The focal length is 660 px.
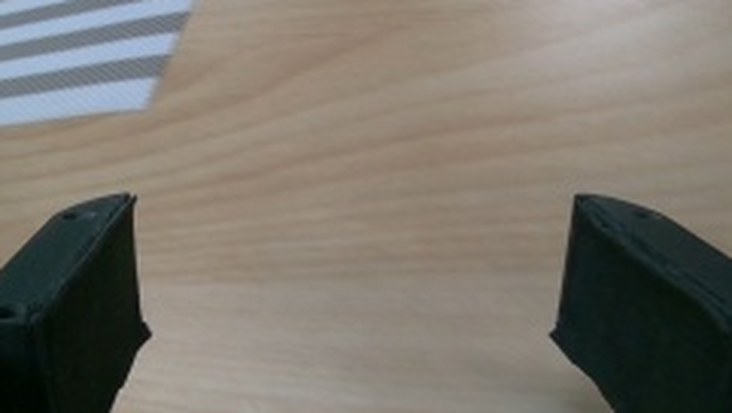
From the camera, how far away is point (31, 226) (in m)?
0.189

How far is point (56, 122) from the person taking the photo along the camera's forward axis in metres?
0.216

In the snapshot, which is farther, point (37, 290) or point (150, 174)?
point (150, 174)

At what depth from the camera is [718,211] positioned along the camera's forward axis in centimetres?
14.0

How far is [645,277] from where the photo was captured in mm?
83

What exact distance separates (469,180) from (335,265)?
37mm

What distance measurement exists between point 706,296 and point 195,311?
0.113m

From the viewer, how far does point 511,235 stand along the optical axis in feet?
0.485

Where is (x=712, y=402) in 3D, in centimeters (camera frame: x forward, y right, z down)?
(7.3, 3.6, 2.0)

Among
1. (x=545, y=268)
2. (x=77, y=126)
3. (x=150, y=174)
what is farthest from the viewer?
(x=77, y=126)

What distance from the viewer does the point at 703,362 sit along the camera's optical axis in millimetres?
74

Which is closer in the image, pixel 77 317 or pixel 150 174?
pixel 77 317

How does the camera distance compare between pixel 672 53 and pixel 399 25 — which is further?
pixel 399 25

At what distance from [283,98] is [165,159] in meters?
0.040

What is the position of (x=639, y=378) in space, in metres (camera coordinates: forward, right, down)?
(0.085, 0.033, 0.021)

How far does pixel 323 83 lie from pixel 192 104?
0.043 meters

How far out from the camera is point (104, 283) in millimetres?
83

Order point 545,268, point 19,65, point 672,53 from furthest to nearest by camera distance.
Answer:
point 19,65 → point 672,53 → point 545,268

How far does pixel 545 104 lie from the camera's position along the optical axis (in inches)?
6.57

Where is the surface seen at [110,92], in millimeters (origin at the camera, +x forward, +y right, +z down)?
(218, -88, -39)

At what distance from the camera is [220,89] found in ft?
0.668

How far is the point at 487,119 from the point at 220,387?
3.59 inches

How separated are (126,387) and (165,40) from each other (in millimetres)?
129
